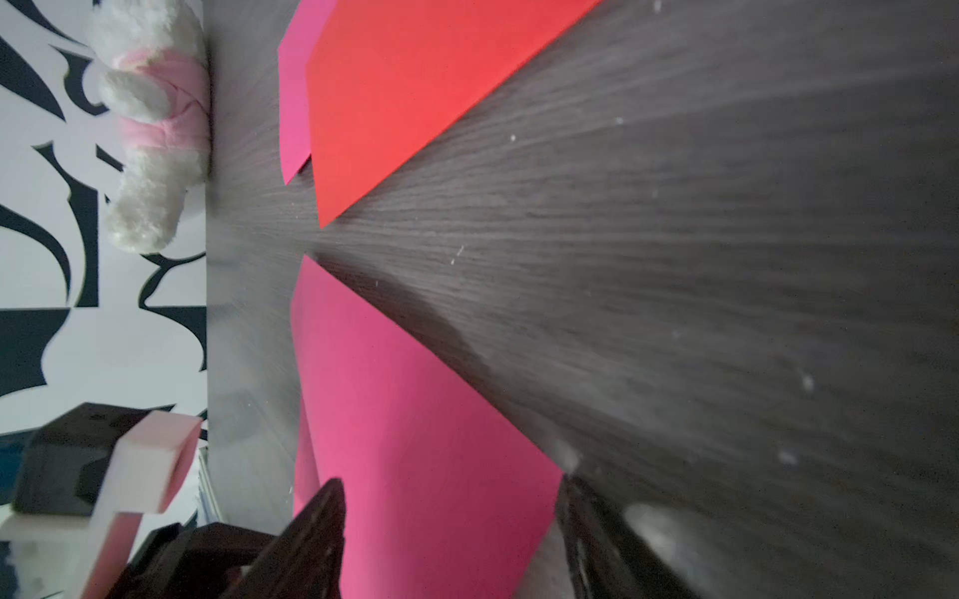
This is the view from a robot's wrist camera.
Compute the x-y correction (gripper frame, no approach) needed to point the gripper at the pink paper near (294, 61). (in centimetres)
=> Go 11.4 centimetres to the left and 12.3 centimetres up.
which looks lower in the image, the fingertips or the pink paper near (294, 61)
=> The fingertips are lower in the image.
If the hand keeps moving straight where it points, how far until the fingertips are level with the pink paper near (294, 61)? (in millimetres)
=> Approximately 204 millimetres.
